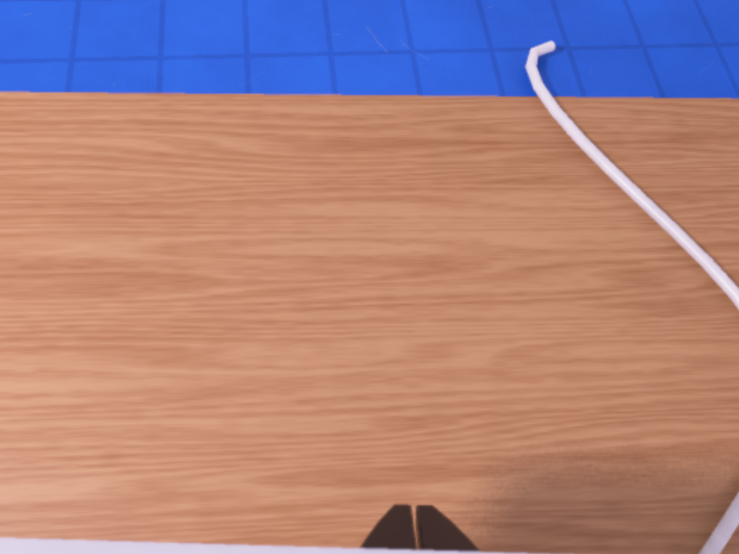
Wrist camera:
foreground pick, the surface at 275,35 vs the surface at 112,427 - the surface at 112,427
the surface at 690,192 depth estimate - 0.279 m
the surface at 420,69 z distance from camera - 0.301 m
